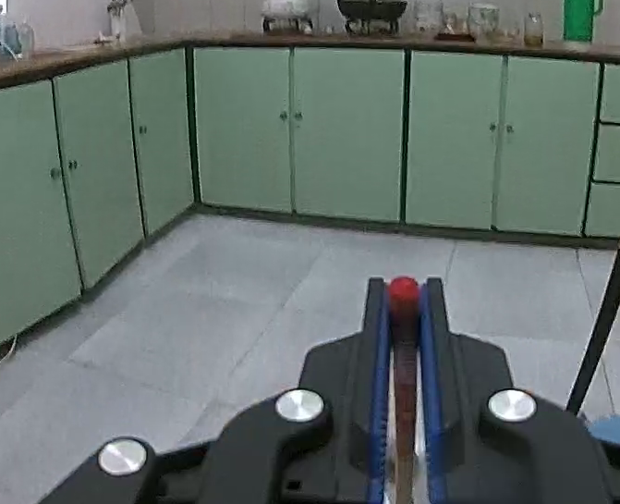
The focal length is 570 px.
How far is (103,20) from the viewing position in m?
2.486

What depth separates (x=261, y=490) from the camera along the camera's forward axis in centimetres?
6.5

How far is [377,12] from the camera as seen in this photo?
7.214 feet

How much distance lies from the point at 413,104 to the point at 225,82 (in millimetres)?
808

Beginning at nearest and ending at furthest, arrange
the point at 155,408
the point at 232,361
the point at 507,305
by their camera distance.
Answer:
the point at 155,408
the point at 232,361
the point at 507,305

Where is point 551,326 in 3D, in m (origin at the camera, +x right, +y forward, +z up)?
(0.736, 1.647, -0.251)

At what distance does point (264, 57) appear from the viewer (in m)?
2.225

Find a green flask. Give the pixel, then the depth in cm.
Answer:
(581, 3), 179.0 cm

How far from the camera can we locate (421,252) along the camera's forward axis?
2.193 meters

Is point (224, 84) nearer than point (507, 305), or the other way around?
point (507, 305)

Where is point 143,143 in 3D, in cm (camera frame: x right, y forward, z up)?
(-65.3, 211.3, 39.6)

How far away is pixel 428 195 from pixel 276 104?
72.8 cm

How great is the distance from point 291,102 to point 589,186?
124.5 centimetres

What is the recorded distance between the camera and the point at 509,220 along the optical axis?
217.3cm

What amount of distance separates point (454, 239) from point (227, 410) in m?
1.279

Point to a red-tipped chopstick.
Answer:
(403, 387)

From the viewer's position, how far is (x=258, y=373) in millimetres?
1531

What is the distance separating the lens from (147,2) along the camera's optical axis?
9.183 ft

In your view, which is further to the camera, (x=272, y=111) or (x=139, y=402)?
(x=272, y=111)
